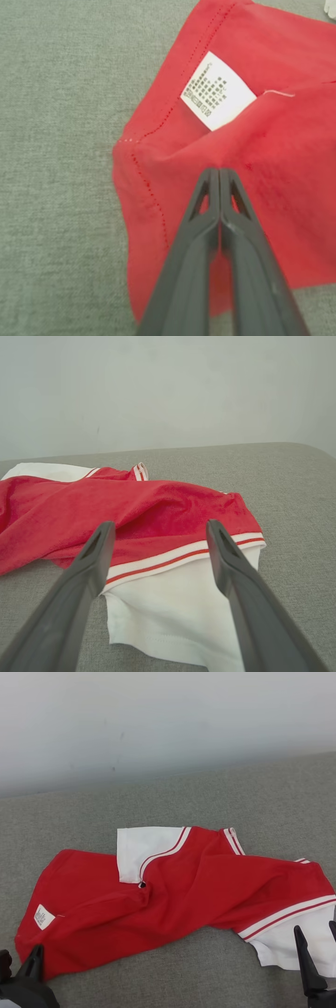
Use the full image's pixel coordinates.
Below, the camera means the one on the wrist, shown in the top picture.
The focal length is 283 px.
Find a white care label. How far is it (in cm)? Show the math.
Position in the image: (217, 91)
Edge pixels: (194, 113), (235, 72)
Size in the image = sqrt((235 - 194)^2 + (113 - 72)^2) = 58 px
True size: about 2.7 cm
Distance from the camera = focal length * true size / size in the image = 283 * 2.7 / 58 = 13.2 cm
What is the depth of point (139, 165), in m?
0.128
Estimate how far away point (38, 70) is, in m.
0.157
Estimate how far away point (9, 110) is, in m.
0.140
